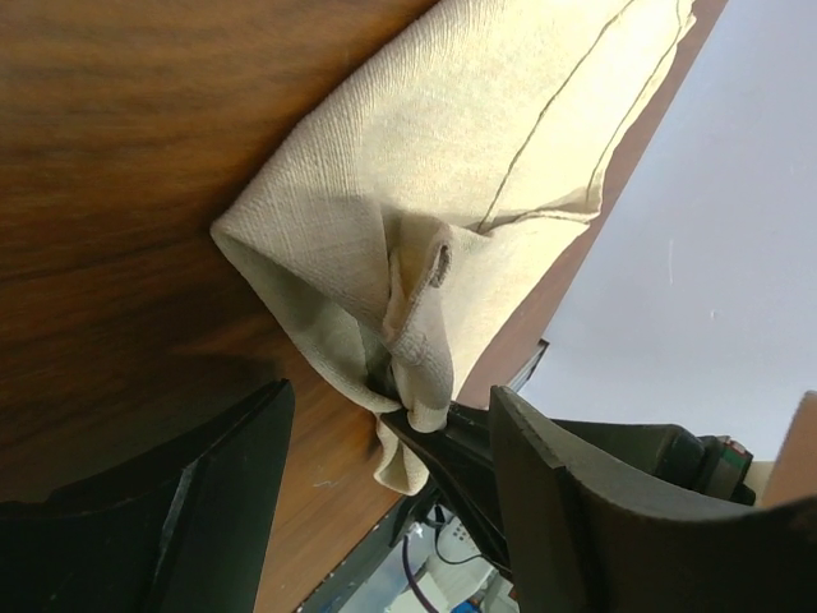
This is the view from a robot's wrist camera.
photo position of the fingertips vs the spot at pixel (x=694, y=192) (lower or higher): lower
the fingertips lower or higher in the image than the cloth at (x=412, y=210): lower
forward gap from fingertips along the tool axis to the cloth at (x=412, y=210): 5 centimeters
